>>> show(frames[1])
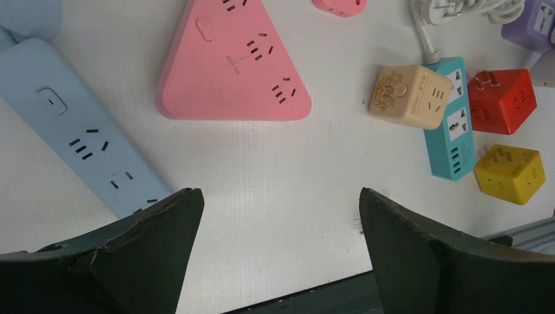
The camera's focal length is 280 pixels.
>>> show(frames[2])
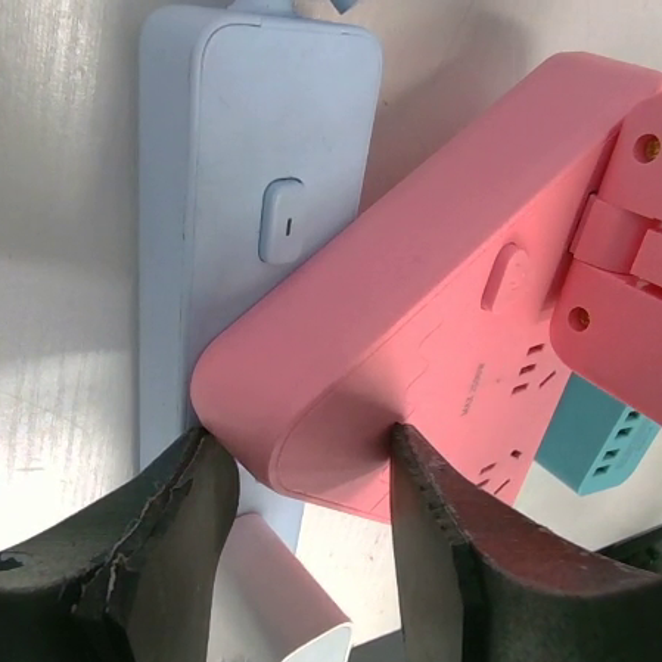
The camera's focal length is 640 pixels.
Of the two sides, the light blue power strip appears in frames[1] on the left.
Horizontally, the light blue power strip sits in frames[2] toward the right.
